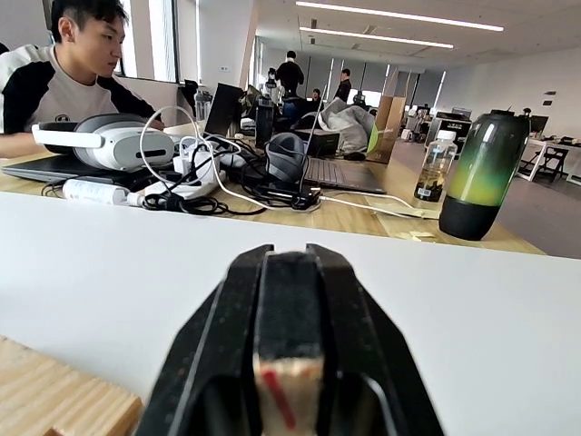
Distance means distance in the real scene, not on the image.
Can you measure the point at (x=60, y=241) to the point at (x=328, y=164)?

Around 0.791 m.

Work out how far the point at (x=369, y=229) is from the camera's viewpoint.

Around 0.520 m.

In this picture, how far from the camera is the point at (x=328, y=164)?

Around 0.969 m.

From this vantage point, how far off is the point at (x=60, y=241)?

Around 0.355 m.

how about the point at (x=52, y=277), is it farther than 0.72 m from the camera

No.

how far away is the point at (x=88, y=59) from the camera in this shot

Around 0.873 m.

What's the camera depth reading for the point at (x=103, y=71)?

Around 0.929 m.

